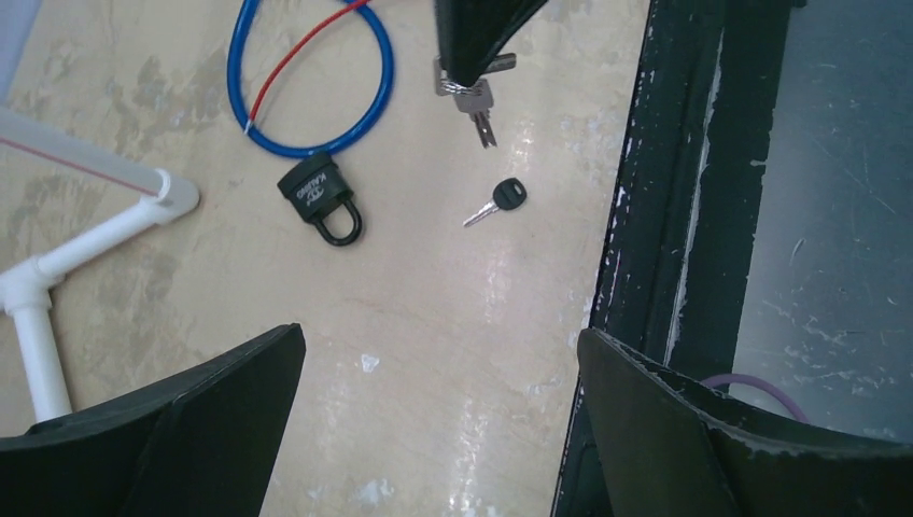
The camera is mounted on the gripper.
If objects were handed over in order from the top of the image to the bottom, which of the silver key near (474,105) or the black padlock would be handed over last?

The black padlock.

Would shifting the silver key near (474,105) to the left, in the camera's view, reduce its clearance from the black padlock?

Yes.

Seen from behind a backlit sign showing this photo, does the black padlock appear to the right or left of the silver key near (474,105)?

Right.

If pixel size alone were used to judge real size, would that method overestimate or underestimate the silver key near (474,105) relative to the black padlock?

Overestimate.

In a depth map coloured red for near and blue for far, would the black padlock be bluer than the silver key near (474,105)?

Yes.

